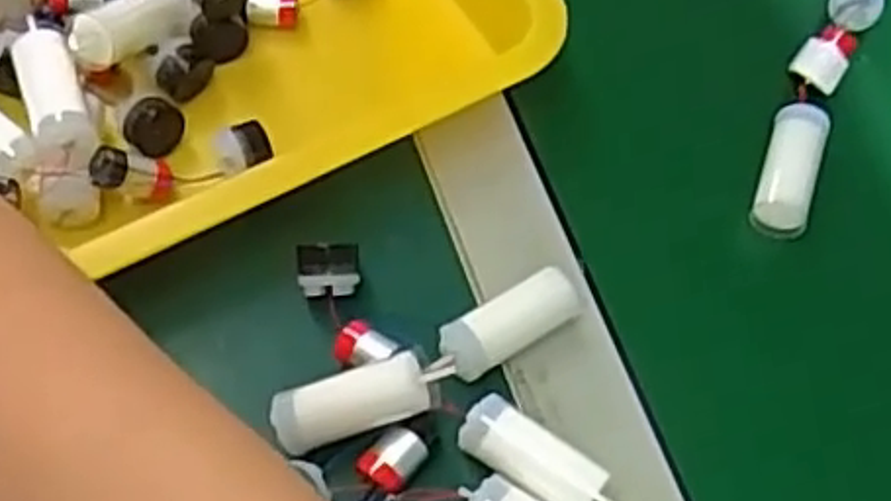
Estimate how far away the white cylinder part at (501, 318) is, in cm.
39.1
